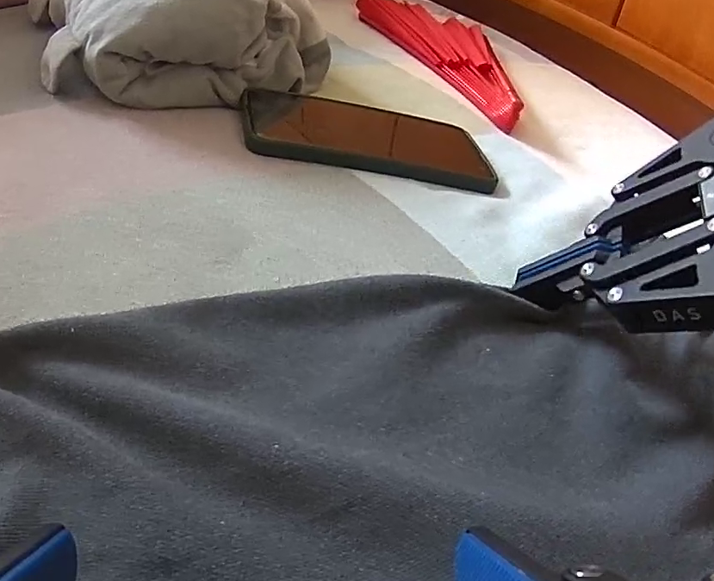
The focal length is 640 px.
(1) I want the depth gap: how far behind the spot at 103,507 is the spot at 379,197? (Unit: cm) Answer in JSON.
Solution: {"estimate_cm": 18.5}
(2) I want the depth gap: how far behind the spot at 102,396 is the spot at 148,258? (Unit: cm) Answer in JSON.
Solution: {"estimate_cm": 6.7}
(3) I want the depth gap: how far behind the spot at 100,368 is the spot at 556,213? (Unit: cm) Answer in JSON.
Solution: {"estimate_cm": 19.8}
